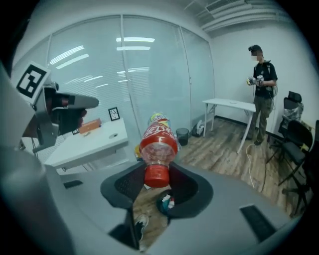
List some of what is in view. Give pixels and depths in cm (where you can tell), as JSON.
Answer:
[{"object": "bin", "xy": [165, 203]}, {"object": "bottle", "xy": [158, 142], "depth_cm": 11.0}]

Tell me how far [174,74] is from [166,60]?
247mm

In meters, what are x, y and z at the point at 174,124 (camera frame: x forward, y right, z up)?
(1.357, 0.292, 0.013)

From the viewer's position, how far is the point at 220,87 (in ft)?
5.242

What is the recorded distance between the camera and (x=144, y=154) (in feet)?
0.367

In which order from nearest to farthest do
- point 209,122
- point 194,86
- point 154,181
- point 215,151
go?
1. point 154,181
2. point 215,151
3. point 194,86
4. point 209,122

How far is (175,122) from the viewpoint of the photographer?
1.350 m

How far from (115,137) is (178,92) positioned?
1.169 meters

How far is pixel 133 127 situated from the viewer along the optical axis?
3.340 feet

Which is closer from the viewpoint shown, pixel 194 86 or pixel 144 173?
pixel 144 173

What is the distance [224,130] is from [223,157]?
93.2 cm

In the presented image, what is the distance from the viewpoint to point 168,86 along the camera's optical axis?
1.075 metres

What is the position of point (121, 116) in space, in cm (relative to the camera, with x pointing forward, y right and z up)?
(90.3, -48.4, 11.1)

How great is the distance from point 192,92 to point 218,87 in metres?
1.076

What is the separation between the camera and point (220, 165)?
0.782 metres

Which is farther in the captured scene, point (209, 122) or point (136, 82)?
point (209, 122)

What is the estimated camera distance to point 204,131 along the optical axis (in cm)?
138.7

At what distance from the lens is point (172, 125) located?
4.398ft
